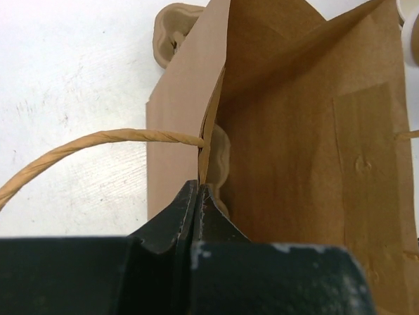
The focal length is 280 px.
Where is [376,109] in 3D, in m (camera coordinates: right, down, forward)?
(0.113, -0.032, 0.186)

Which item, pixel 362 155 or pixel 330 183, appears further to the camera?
pixel 330 183

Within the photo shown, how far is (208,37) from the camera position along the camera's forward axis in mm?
160

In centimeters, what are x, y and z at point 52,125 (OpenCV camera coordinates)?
(-25.5, -5.2, 44.3)

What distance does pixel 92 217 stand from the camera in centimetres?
43.9

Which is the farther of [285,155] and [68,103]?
[68,103]

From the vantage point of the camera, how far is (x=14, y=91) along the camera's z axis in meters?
0.441

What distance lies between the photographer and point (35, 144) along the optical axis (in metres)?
0.438

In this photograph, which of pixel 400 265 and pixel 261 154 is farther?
pixel 261 154

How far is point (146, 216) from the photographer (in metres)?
0.447

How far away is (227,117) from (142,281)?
1.109 feet

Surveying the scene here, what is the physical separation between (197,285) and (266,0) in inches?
7.95

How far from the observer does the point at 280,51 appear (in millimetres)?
239

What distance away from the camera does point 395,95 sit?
17.5 cm

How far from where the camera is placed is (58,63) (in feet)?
1.475

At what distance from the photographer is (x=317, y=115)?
0.237 metres

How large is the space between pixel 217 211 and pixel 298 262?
7.0 centimetres

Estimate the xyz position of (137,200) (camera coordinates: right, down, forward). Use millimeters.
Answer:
(-117, 69, 447)

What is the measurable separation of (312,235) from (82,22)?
1.560 ft

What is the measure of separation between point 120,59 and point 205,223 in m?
0.440

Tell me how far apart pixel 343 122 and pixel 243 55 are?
0.341 ft

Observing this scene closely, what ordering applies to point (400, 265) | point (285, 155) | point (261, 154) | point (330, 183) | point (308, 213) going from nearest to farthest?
point (400, 265)
point (330, 183)
point (308, 213)
point (285, 155)
point (261, 154)

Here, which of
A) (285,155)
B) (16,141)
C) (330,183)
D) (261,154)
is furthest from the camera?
(16,141)
